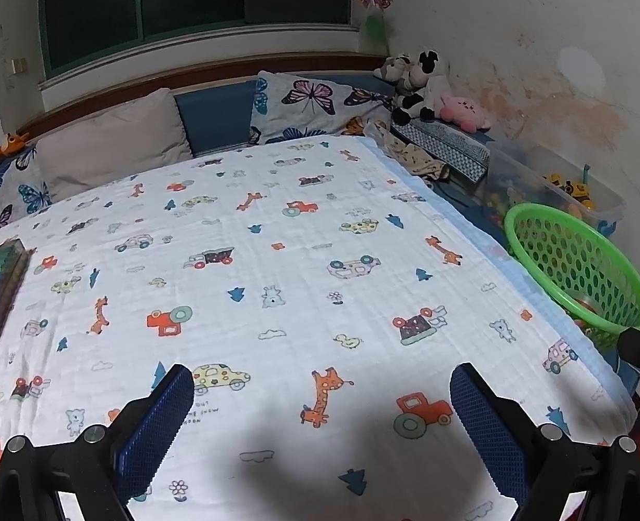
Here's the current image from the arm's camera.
Tell me the distance between point (x=142, y=391) and point (x=330, y=492). Give it in centimeters. No need to be exact.

around 16 centimetres

Please compute the straight-line distance between point (x=343, y=301) and point (x=186, y=178). Give it in centimeters. No need to be exact.

around 37 centimetres

Is point (x=376, y=73) more distant from the camera than 300 centimetres?

no

Tell me how far it is between point (x=150, y=281) and point (x=337, y=372). Give it in centimeters. No need to be exact.

around 21 centimetres

how much further back is point (x=186, y=178) compared to point (x=150, y=281)
Give it in centimeters. No need to be exact.

around 19 centimetres

If I'm looking through this camera, how far away is point (x=343, y=301), in centimeters? No need to be exact.

around 28 centimetres

Between point (x=142, y=391) and point (x=330, y=492), which is at greater depth?

point (x=142, y=391)

does point (x=337, y=372) exceed 30 centimetres in distance from the camera

no

